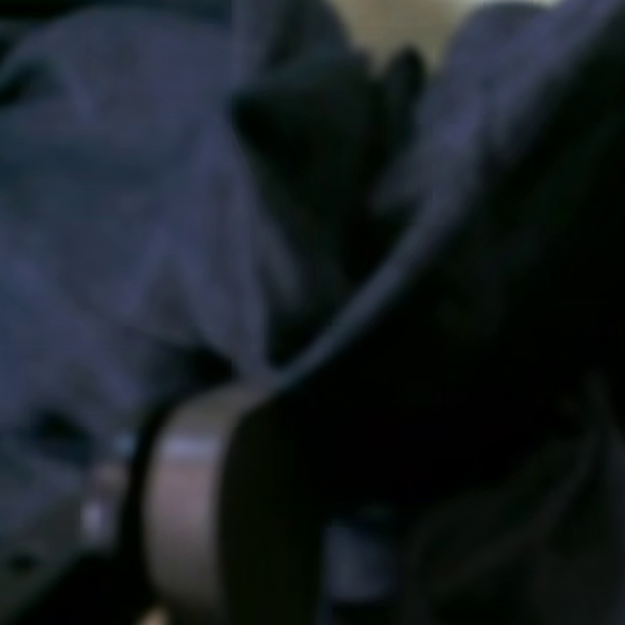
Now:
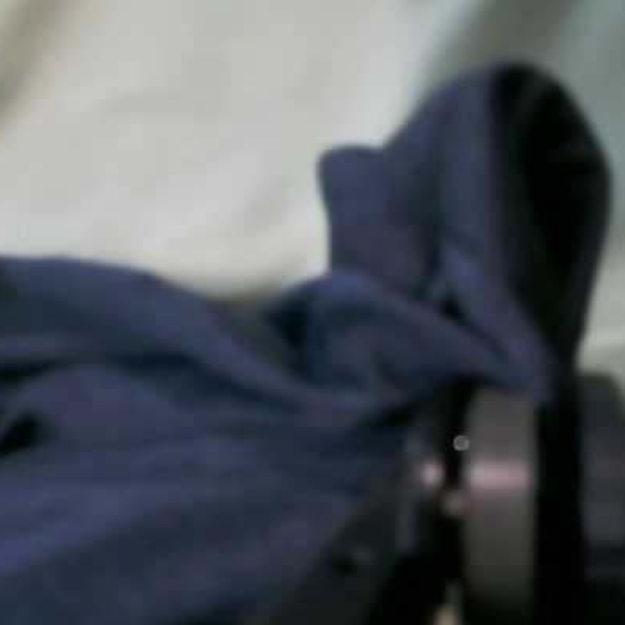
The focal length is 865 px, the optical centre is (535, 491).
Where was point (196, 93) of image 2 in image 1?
out of view
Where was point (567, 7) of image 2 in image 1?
out of view
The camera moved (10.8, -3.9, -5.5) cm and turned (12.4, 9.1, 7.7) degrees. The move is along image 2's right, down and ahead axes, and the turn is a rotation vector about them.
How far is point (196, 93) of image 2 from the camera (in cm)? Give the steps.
Match in image 1: out of view, so can't triangulate
Depth ≈ 22.0 cm
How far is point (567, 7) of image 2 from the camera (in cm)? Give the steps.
Match in image 1: out of view, so can't triangulate
Depth ≈ 19.9 cm
